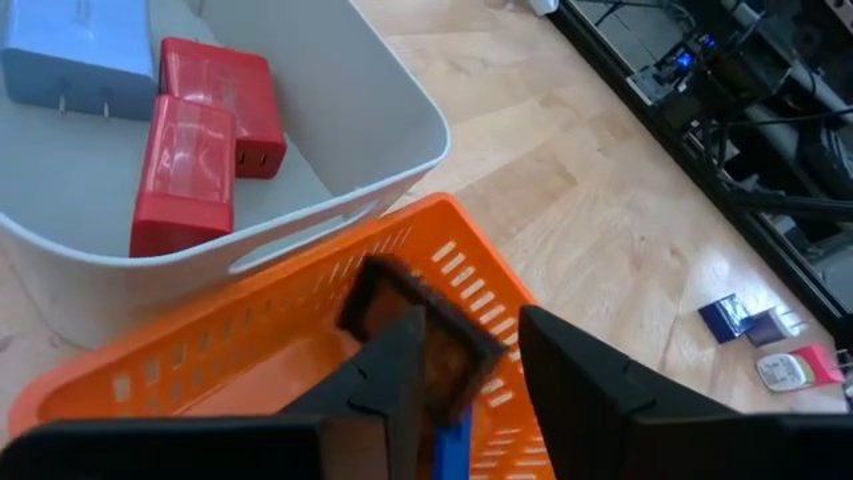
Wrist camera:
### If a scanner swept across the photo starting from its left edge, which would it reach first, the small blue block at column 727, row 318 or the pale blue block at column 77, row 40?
the pale blue block

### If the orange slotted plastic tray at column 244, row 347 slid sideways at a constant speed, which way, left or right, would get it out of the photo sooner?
left

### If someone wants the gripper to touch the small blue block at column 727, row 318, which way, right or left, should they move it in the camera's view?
right

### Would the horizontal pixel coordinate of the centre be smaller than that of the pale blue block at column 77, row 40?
no

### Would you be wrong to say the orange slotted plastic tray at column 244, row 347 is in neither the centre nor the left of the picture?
yes

